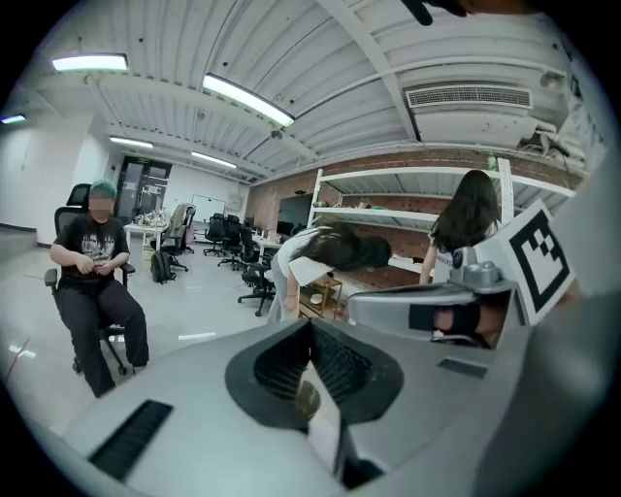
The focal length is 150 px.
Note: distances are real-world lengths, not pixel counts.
[INFO] dist the point at (400,151) to the point at (234,132): 3.06m
[INFO] dist the point at (341,236) to the point at (272,238): 2.84m
[INFO] dist the point at (236,237) to the point at (429,212): 3.66m
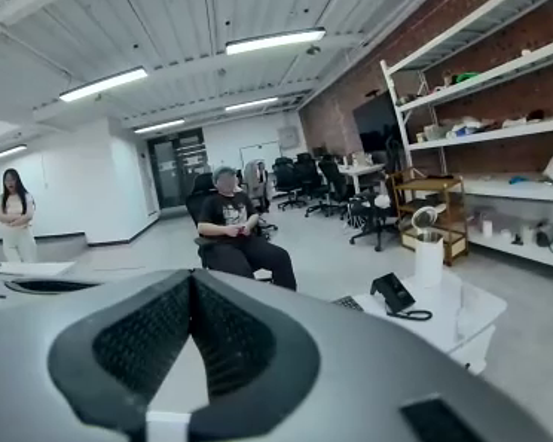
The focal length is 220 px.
[INFO] dist the point at (275,212) to the point at (195,140): 2.47m
[INFO] dist the point at (42,119) to the point at (301,174): 4.90m
[INFO] dist the point at (89,72) to the point at (124,63): 0.52m
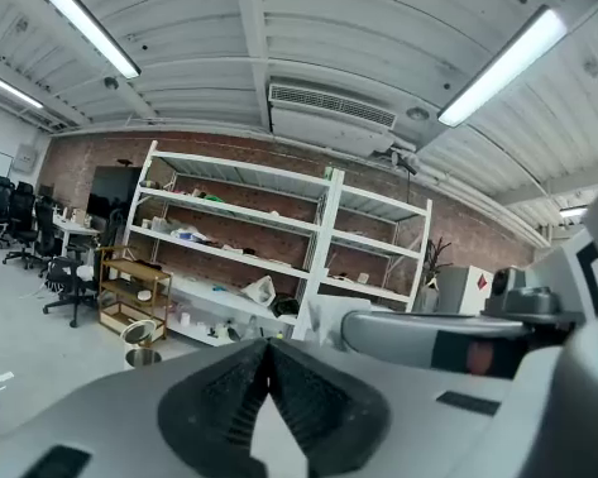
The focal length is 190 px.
[INFO] dist the point at (111,115) to the point at (421,253): 5.18m
[INFO] dist the point at (335,118) to the point at (360,275): 1.68m
[INFO] dist the point at (339,189) to the point at (146,101): 3.11m
